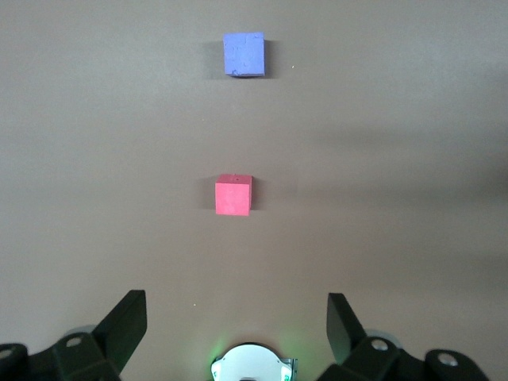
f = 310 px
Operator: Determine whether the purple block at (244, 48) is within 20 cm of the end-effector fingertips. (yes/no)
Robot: no
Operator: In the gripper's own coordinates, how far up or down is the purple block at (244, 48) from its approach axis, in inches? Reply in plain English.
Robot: The gripper's vertical error to the purple block at (244, 48), expressed in its own frame, is 10.1 in up.
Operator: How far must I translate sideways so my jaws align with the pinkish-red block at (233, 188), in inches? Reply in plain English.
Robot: To line the gripper up with the pinkish-red block at (233, 188), it needs to move 1.2 in left.
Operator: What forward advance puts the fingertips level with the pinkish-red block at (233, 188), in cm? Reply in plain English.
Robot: Counting only the direction the gripper points, the pinkish-red block at (233, 188) is ahead of the jaw tips by 37.7 cm.
